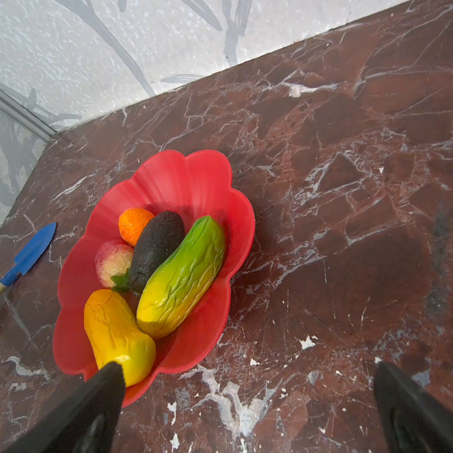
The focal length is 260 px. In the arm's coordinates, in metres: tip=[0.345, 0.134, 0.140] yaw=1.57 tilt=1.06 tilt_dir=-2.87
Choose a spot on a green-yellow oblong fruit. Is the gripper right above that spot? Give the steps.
Green-yellow oblong fruit: at (183, 275)
Spot straight below the gripper: (317, 380)
Offset right in the image: about -0.103 m
Offset up in the image: about 0.081 m
Image right, in the arm's axes = (cos(yaw), sin(yaw)) = (cos(1.57), sin(1.57)) = (0.001, 1.000)
Image up, in the arm's axes = (-sin(yaw), cos(yaw)) = (-1.000, 0.001)
Move = offset right * image right + offset up * image up = -0.103 * (0.001, 1.000) + 0.081 * (-1.000, 0.001) = (-0.081, -0.103) m
Target = tip + move = (0.345, 0.134) + (-0.081, -0.103) = (0.264, 0.031) m
Distance to move = sqrt((-0.081)^2 + (-0.103)^2) = 0.131 m
Lined up (within 0.02 m)? 0.131 >= 0.02, so no
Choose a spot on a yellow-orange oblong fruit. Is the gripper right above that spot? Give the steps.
Yellow-orange oblong fruit: at (117, 337)
Spot straight below the gripper: (317, 380)
Offset right in the image: about -0.152 m
Offset up in the image: about 0.032 m
Image right, in the arm's axes = (cos(yaw), sin(yaw)) = (cos(1.57), sin(1.57)) = (0.001, 1.000)
Image up, in the arm's axes = (-sin(yaw), cos(yaw)) = (-1.000, 0.001)
Move = offset right * image right + offset up * image up = -0.152 * (0.001, 1.000) + 0.032 * (-1.000, 0.001) = (-0.032, -0.152) m
Target = tip + move = (0.345, 0.134) + (-0.032, -0.152) = (0.313, -0.018) m
Distance to move = sqrt((-0.032)^2 + (-0.152)^2) = 0.155 m
Lined up (within 0.02 m)? 0.155 >= 0.02, so no
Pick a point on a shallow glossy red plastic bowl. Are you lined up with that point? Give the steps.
Shallow glossy red plastic bowl: at (183, 173)
Spot straight below the gripper: (317, 380)
Offset right in the image: about -0.124 m
Offset up in the image: about 0.210 m
Image right, in the arm's axes = (cos(yaw), sin(yaw)) = (cos(1.57), sin(1.57)) = (0.001, 1.000)
Image up, in the arm's axes = (-sin(yaw), cos(yaw)) = (-1.000, 0.001)
Move = offset right * image right + offset up * image up = -0.124 * (0.001, 1.000) + 0.210 * (-1.000, 0.001) = (-0.210, -0.124) m
Target = tip + move = (0.345, 0.134) + (-0.210, -0.124) = (0.135, 0.010) m
Distance to move = sqrt((-0.210)^2 + (-0.124)^2) = 0.244 m
Lined up (within 0.02 m)? 0.244 >= 0.02, so no
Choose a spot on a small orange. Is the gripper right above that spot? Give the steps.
Small orange: at (134, 224)
Spot straight below the gripper: (317, 380)
Offset right in the image: about -0.185 m
Offset up in the image: about 0.155 m
Image right, in the arm's axes = (cos(yaw), sin(yaw)) = (cos(1.57), sin(1.57)) = (0.001, 1.000)
Image up, in the arm's axes = (-sin(yaw), cos(yaw)) = (-1.000, 0.001)
Move = offset right * image right + offset up * image up = -0.185 * (0.001, 1.000) + 0.155 * (-1.000, 0.001) = (-0.155, -0.185) m
Target = tip + move = (0.345, 0.134) + (-0.155, -0.185) = (0.190, -0.051) m
Distance to move = sqrt((-0.155)^2 + (-0.185)^2) = 0.241 m
Lined up (within 0.02 m)? 0.241 >= 0.02, so no
